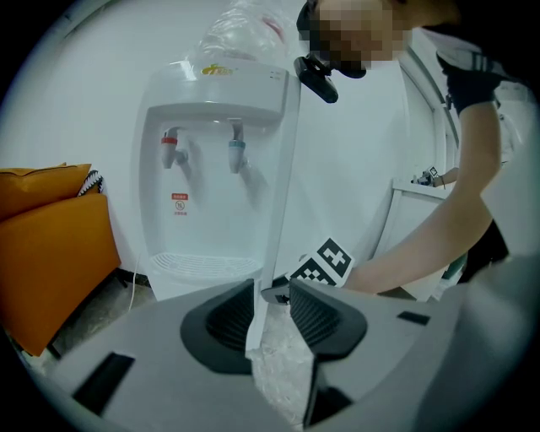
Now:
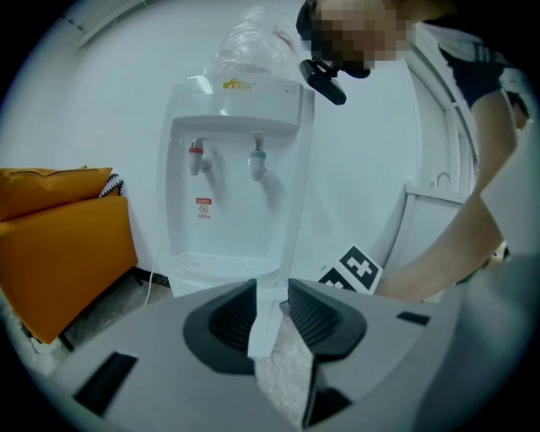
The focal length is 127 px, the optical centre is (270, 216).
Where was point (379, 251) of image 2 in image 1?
[365, 245]
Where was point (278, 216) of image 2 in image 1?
[260, 211]
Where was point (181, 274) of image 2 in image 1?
[161, 276]
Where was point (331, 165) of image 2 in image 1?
[317, 160]
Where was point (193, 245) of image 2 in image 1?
[171, 245]
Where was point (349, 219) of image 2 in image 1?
[335, 214]
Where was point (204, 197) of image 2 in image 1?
[180, 192]
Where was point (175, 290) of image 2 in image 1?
[156, 293]
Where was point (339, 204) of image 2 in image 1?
[325, 199]
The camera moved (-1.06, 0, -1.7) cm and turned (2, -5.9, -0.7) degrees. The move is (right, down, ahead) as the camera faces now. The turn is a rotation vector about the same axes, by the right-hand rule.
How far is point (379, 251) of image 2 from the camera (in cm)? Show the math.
In image 1: (365, 245)
Lens distortion: too large to triangulate
Depth by eye ≈ 65.5 cm
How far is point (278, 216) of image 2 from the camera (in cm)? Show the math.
In image 1: (260, 211)
Lens distortion: small
Corrected for the turn = (260, 211) rotated by (-2, 5.9, 0.7) degrees = (273, 215)
Disparity in x = 273 - 278 = -5 px, too small to triangulate
Depth by eye ≈ 26.5 cm
